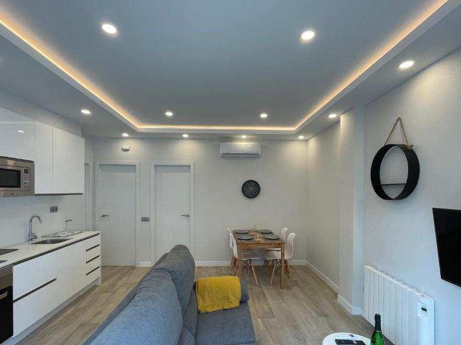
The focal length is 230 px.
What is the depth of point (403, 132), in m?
2.256
